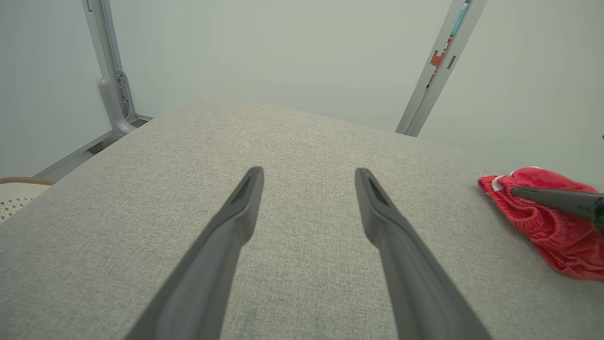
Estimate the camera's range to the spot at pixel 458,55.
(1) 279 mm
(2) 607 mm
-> (2)
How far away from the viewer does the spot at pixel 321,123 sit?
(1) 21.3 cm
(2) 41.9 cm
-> (2)
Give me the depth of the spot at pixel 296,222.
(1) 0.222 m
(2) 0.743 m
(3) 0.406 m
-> (1)
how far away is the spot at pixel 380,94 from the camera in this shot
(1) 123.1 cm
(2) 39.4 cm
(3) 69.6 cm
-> (3)
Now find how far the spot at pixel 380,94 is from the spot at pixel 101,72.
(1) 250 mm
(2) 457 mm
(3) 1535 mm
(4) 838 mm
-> (4)
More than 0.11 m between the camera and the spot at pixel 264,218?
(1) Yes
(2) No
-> (1)
